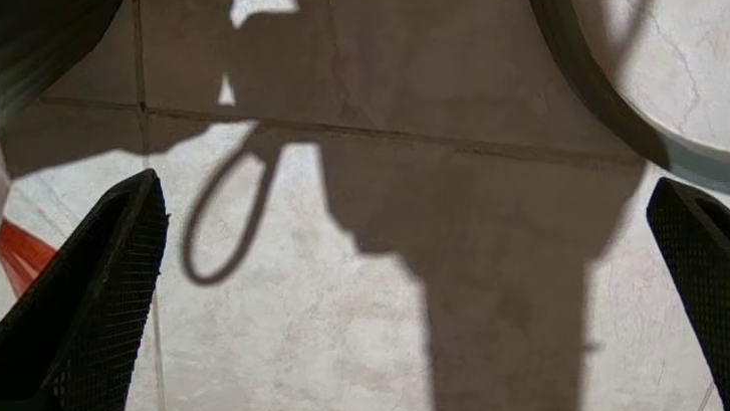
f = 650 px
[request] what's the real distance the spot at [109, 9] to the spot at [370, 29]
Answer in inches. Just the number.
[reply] 4.2
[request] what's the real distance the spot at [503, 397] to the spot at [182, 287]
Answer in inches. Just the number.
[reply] 7.4
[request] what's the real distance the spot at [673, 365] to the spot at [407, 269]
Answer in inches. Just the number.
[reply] 6.2
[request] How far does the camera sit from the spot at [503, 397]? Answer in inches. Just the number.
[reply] 14.3
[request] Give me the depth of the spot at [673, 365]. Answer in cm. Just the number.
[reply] 35.0
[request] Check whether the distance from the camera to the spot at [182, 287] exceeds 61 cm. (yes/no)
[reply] no
